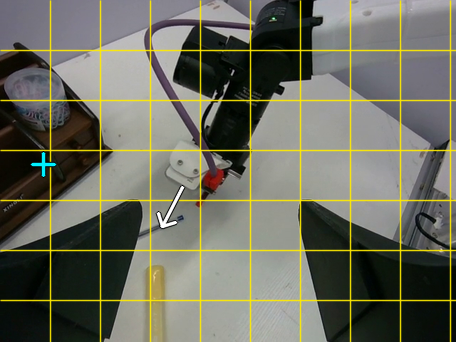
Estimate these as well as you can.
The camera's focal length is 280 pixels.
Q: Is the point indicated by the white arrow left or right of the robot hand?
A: left
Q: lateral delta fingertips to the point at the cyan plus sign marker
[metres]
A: 0.245 m to the left
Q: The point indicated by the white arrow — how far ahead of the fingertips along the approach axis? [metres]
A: 0.122 m
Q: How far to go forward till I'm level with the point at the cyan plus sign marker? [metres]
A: 0.163 m
